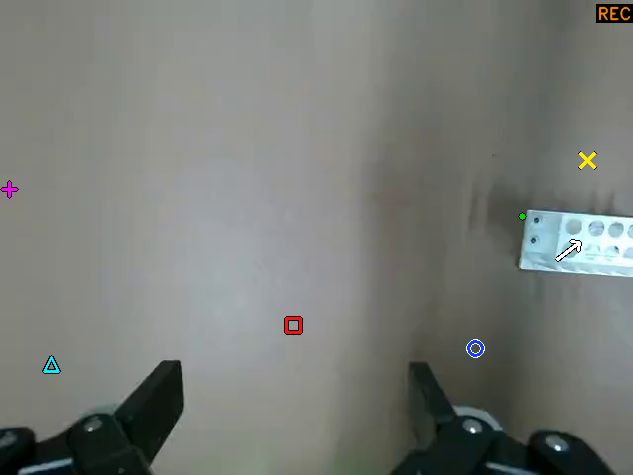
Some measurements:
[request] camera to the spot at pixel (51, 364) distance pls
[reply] 67.8 cm.
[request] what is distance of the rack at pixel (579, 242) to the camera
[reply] 54.6 cm.
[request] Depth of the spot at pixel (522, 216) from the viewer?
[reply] 63.7 cm.
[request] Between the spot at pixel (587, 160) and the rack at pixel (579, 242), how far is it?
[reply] 16.9 cm.
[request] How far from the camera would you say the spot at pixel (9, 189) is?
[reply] 63.2 cm.
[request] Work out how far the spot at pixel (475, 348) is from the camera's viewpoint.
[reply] 67.1 cm.
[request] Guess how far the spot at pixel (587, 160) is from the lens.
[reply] 62.3 cm.
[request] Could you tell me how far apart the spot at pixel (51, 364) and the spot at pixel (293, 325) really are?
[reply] 43.8 cm.
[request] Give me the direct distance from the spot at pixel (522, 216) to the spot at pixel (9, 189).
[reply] 85.6 cm.
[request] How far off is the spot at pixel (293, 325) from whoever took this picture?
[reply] 66.7 cm.
